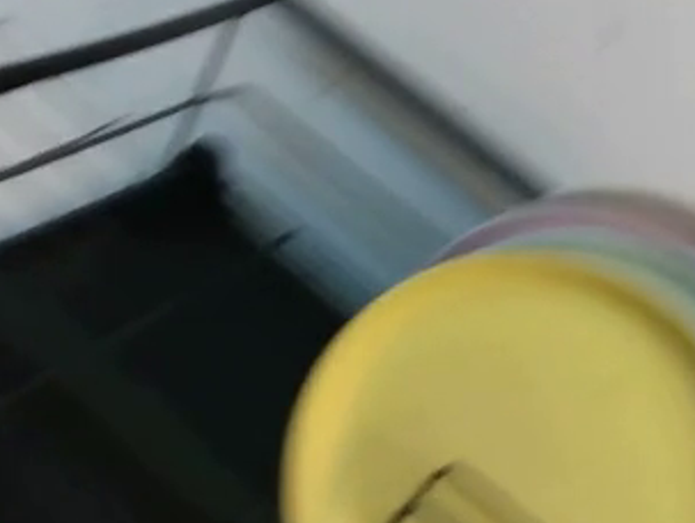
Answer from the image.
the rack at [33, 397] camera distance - 56 cm.
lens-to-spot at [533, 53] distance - 66 cm.
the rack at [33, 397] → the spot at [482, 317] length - 19 cm.
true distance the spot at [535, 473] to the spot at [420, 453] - 4 cm.
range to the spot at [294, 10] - 70 cm.
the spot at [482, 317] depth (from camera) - 50 cm.
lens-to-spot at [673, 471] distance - 48 cm.
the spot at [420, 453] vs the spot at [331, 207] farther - The spot at [331, 207].
